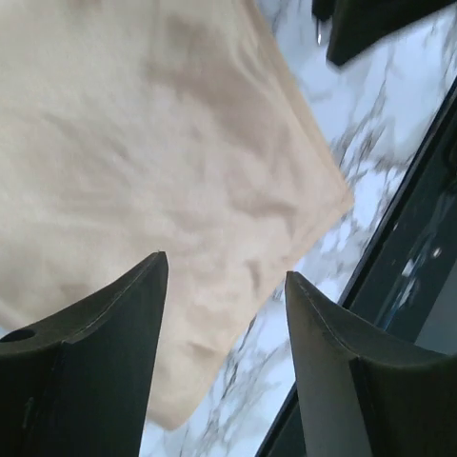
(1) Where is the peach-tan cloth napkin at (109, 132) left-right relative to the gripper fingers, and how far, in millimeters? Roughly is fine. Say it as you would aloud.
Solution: left seventy-one millimetres
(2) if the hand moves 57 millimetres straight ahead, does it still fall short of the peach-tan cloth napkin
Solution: yes
